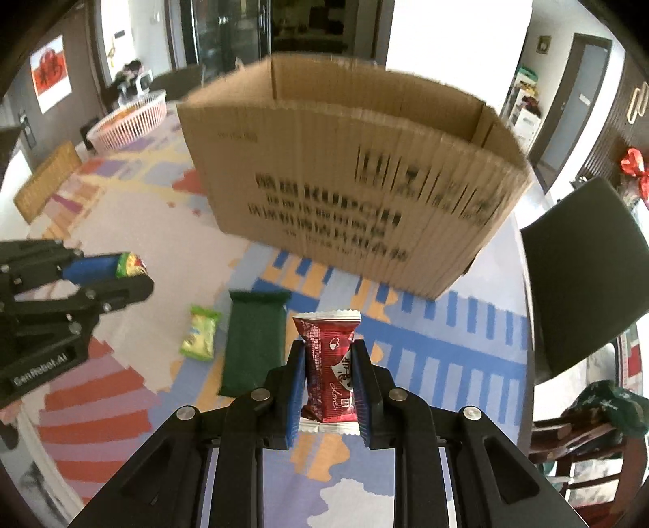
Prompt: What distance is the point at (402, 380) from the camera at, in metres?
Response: Approx. 0.180 metres

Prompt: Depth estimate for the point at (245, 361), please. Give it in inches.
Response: Approx. 6.9 inches

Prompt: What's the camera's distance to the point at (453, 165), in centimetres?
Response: Approx. 10.2 centimetres

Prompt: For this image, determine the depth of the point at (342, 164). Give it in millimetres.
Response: Approx. 129 millimetres

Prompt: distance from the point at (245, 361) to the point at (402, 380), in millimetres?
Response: Approx. 123 millimetres

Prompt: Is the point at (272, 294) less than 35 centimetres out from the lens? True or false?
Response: True

